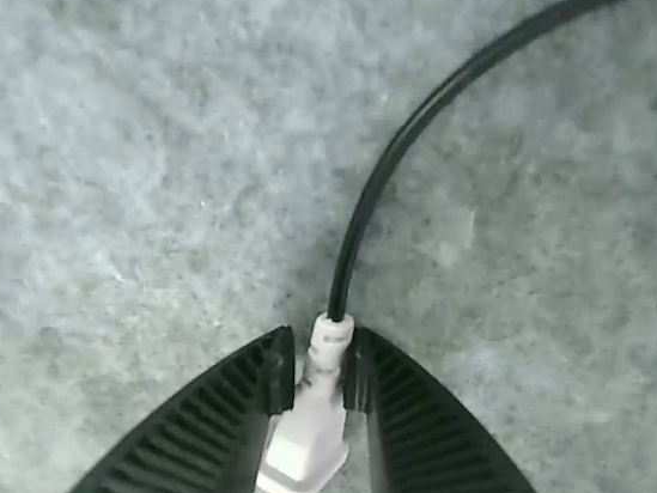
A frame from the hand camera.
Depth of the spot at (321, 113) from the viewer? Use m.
0.102 m

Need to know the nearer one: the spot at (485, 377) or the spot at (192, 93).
the spot at (192, 93)

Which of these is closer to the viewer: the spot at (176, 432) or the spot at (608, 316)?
the spot at (176, 432)

